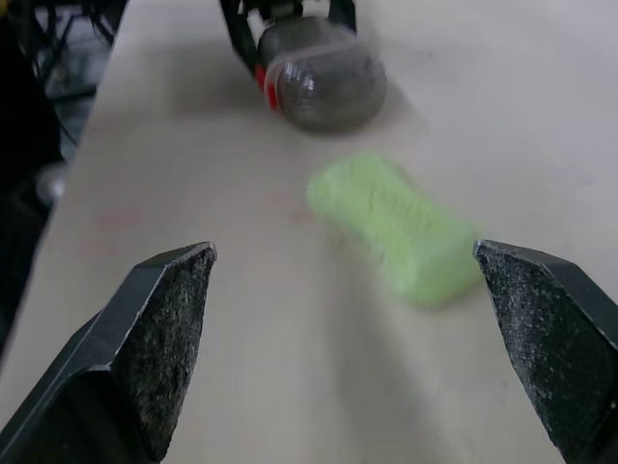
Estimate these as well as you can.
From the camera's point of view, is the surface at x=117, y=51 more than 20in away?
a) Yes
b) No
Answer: b
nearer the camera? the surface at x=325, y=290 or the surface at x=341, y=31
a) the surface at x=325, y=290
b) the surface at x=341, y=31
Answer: a
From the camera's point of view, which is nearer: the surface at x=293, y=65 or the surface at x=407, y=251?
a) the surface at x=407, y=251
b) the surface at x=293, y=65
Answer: a
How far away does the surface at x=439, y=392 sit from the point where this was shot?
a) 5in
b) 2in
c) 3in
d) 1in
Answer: a
